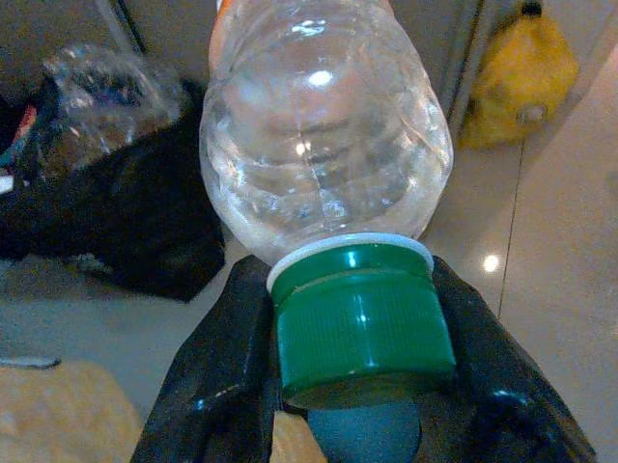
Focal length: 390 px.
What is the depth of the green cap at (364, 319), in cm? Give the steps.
Real span: about 2.8 cm
Endpoints: (272, 329), (441, 311)
Apparent span = sqrt((441 - 272)^2 + (329 - 311)^2) = 170 px
Distance from the camera = focal length * real span / apparent span = 390 * 2.8 / 170 = 6.4 cm
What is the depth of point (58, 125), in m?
0.662
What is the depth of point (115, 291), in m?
0.870
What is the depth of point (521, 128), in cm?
89.6
